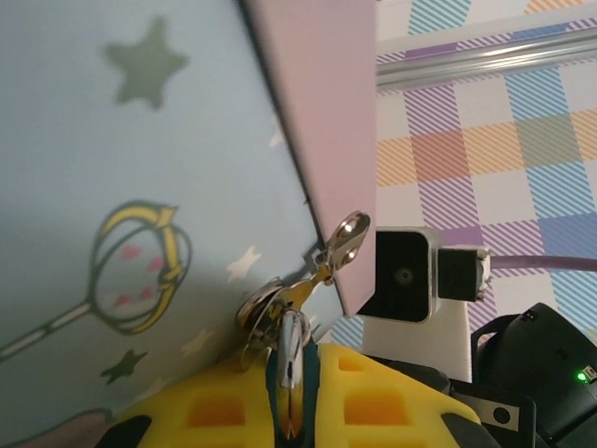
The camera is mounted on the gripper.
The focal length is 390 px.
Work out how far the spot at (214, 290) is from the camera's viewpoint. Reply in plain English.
Somewhere near 6.6cm.
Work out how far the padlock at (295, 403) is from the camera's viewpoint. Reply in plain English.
Somewhere near 6.7cm.
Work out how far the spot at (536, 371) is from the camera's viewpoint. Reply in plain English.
Somewhere near 20.8cm.
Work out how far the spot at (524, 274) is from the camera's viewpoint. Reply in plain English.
Somewhere near 62.8cm.
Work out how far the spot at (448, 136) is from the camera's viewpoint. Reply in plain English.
Somewhere near 70.2cm.
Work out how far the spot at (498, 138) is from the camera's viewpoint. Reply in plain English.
Somewhere near 68.5cm.
